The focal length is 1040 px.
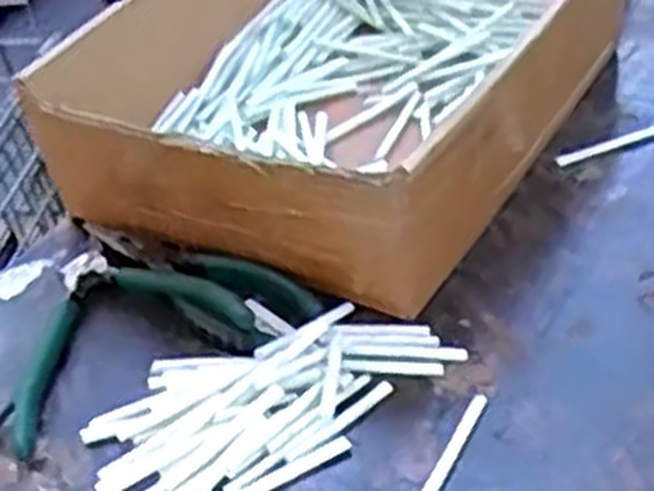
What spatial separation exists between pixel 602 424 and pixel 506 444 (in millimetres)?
45

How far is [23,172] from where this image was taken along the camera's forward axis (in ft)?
3.69

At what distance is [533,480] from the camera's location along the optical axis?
1.451ft

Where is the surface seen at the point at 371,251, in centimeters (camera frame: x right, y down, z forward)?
(2.2, 0.3, 51.1)

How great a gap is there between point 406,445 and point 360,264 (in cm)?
10.0

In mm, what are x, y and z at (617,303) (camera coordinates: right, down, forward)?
(149, 29, 523)

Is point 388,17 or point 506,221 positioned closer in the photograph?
point 506,221

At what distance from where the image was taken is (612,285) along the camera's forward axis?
534 mm

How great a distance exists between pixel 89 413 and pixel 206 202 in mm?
125

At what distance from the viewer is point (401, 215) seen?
1.608 feet

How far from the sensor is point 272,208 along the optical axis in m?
0.52

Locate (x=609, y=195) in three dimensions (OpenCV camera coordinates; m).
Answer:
(0.163, -0.029, 0.593)

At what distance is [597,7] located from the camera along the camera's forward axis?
0.63 m

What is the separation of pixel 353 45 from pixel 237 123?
12.0 cm

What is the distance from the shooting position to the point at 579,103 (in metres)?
0.67

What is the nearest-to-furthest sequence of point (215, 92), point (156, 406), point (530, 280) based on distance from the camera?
point (156, 406) → point (530, 280) → point (215, 92)

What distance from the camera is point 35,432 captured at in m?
0.50

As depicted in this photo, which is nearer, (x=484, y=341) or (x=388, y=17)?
(x=484, y=341)

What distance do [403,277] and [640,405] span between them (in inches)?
5.19

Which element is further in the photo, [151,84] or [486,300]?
[151,84]

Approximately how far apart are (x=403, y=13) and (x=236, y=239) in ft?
0.82

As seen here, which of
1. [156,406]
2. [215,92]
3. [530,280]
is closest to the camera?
[156,406]

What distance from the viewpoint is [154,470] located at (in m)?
0.47
